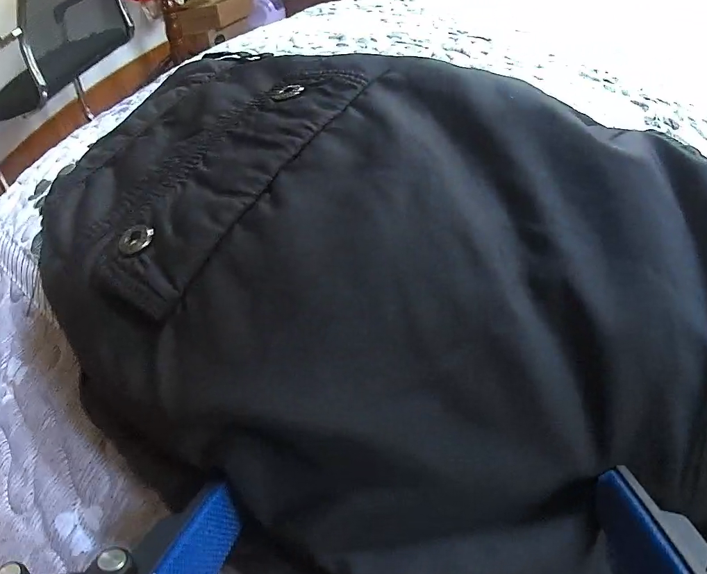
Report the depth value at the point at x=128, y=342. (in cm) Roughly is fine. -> 11 cm
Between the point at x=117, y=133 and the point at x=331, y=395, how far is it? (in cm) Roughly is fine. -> 17 cm
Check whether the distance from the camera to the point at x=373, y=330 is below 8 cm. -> no
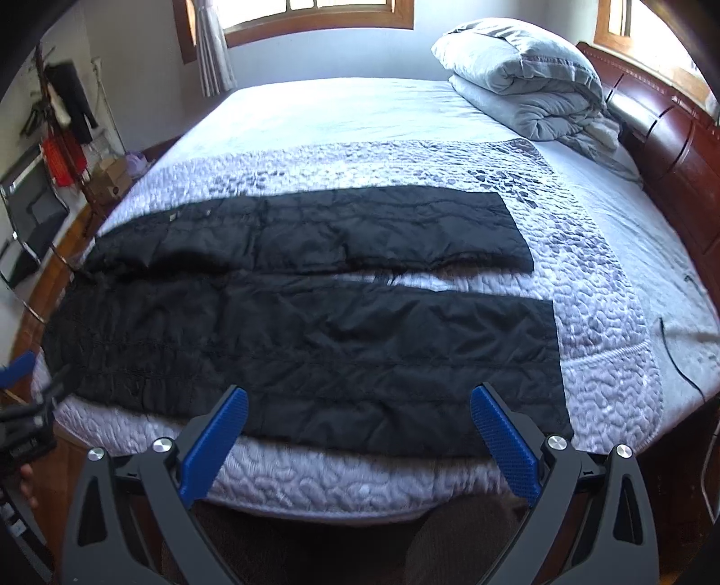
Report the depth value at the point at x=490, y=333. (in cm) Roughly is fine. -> 30 cm
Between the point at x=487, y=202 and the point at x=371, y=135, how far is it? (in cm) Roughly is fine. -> 43 cm
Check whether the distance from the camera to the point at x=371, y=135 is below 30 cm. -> no
